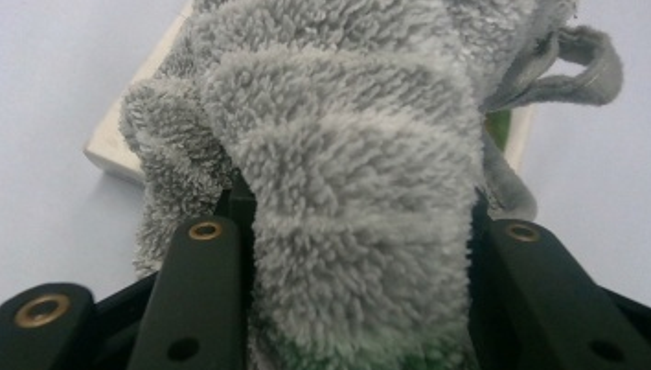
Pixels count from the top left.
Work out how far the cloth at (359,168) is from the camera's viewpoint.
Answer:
roughly 66 mm
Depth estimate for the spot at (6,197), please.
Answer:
roughly 125 mm
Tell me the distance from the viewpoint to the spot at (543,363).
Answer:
roughly 54 mm
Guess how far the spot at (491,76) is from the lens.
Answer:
roughly 81 mm
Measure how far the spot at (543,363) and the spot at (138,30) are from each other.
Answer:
roughly 163 mm
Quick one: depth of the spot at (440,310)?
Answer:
roughly 67 mm
